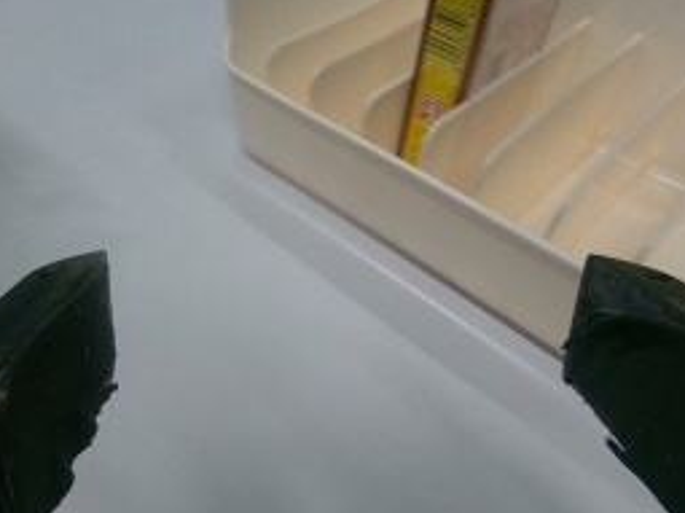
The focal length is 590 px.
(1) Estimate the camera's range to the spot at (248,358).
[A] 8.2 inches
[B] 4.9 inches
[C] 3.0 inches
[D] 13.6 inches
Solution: A
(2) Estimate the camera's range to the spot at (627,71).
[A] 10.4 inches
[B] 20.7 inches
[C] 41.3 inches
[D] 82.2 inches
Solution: A
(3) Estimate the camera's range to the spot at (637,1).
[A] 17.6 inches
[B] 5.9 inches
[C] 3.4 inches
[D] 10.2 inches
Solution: D
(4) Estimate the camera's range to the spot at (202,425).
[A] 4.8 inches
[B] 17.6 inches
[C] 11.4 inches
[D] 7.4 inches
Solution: D
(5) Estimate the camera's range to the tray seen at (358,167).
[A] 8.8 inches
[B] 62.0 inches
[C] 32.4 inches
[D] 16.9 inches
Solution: A
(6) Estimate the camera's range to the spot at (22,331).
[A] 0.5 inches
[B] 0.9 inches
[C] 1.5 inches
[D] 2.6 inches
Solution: D
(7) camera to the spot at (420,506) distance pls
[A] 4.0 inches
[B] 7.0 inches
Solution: B
